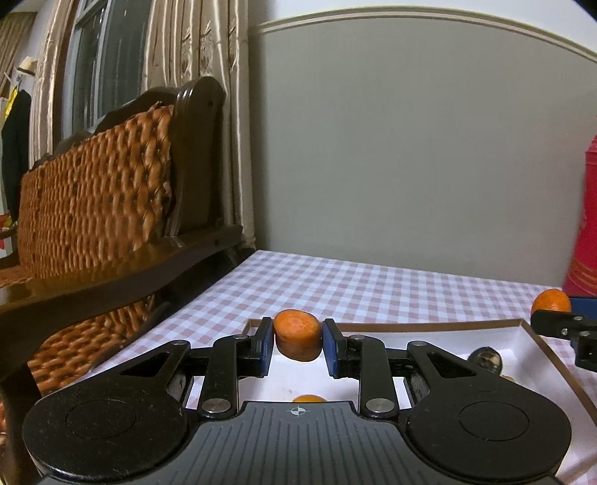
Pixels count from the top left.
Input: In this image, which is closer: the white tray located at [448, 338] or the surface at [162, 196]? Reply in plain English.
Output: Between the white tray located at [448, 338] and the surface at [162, 196], the lens is nearest to the white tray located at [448, 338].
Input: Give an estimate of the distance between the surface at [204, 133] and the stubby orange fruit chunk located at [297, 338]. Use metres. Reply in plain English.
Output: The real-world distance between the surface at [204, 133] and the stubby orange fruit chunk located at [297, 338] is approximately 0.520 m.
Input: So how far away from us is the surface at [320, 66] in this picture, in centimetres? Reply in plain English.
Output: In this image, the depth of the surface at [320, 66] is roughly 48.9 cm.
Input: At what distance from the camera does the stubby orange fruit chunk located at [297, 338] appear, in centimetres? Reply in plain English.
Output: The distance from the camera to the stubby orange fruit chunk located at [297, 338] is 13.5 cm.
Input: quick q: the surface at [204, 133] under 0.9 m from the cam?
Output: yes
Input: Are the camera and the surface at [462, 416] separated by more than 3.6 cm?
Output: yes
